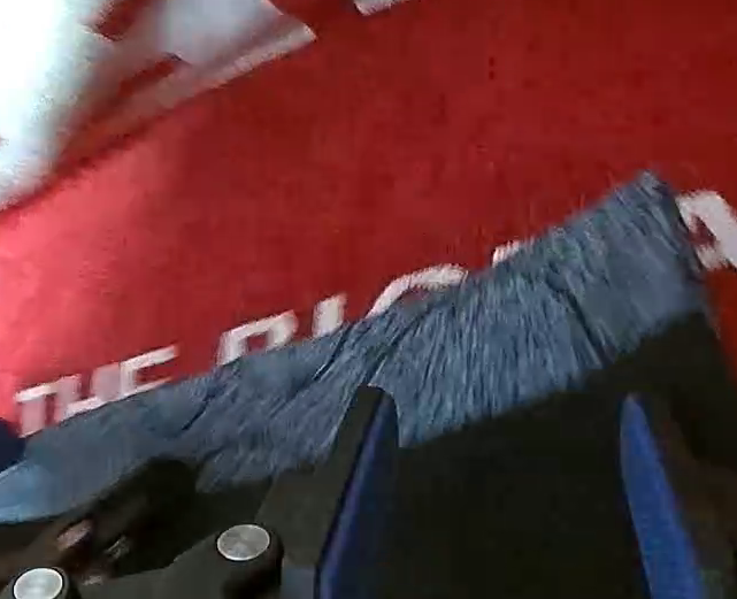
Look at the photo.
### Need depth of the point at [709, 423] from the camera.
11.9 cm

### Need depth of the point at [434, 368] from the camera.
15.1 cm

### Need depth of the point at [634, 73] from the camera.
17.6 cm

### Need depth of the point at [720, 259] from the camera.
15.1 cm

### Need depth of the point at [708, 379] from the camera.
12.1 cm

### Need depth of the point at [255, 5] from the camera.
20.0 cm

